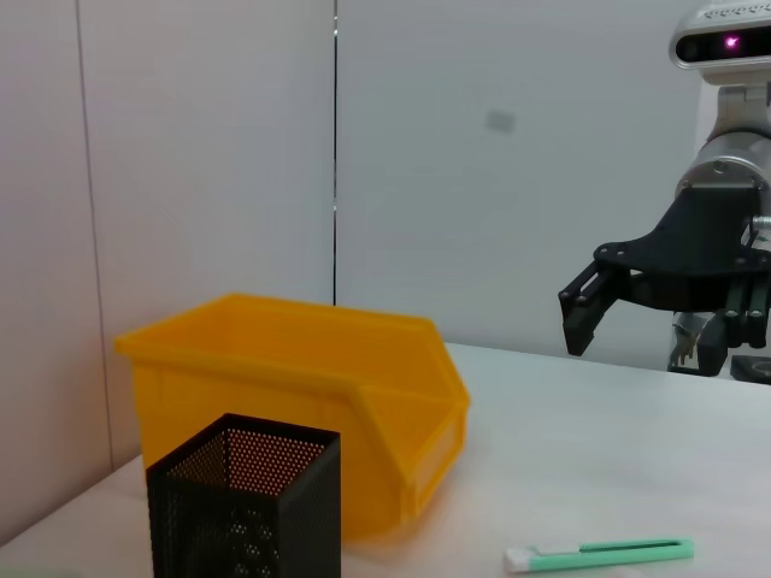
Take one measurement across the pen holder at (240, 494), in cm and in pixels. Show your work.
True span ≈ 9.9 cm
Edges: (147, 496), (340, 496)
Span in pixels = 340 - 147 = 193 px
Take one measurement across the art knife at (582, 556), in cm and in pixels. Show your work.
True span ≈ 12.5 cm
Edges: (505, 561), (692, 549)
Span in pixels = √((692 - 505)² + (561 - 549)²) = 187 px
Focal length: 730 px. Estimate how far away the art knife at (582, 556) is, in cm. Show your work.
Depth = focal length · true span / span in pixels = 730 · 12.5 / 187 = 48.8 cm
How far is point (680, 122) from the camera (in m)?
0.77
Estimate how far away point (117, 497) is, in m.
0.54
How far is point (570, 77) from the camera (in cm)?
79.5
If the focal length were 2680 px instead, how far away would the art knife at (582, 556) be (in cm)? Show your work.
Depth = focal length · true span / span in pixels = 2680 · 12.5 / 187 = 179.1 cm
